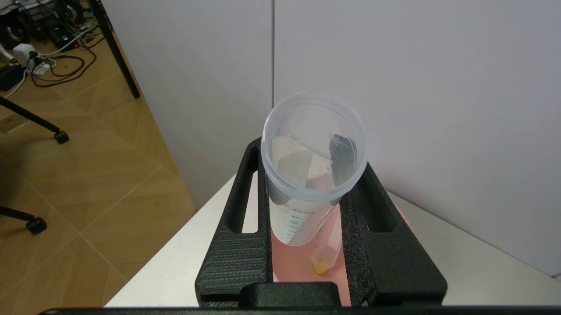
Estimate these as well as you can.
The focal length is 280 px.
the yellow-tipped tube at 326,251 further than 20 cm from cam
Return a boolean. true
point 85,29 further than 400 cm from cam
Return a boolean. false
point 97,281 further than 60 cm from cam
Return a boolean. true
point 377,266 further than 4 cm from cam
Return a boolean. true
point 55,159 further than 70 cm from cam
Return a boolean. true
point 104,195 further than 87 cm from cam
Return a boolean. true
